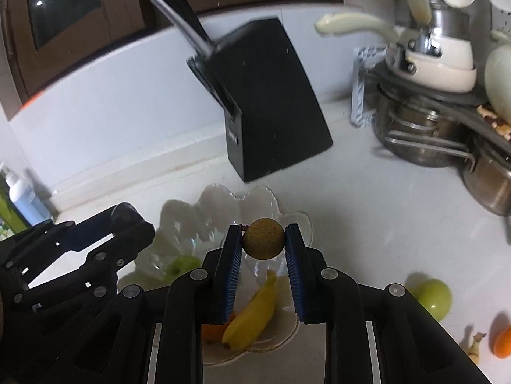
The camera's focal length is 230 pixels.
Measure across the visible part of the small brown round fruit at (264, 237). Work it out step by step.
True span ≈ 2.2 cm
Edge pixels: (264, 217), (264, 260)
Apparent span = 260 - 217 = 43 px
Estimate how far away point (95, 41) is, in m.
0.262
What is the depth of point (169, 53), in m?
0.305
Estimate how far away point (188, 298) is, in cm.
6.4
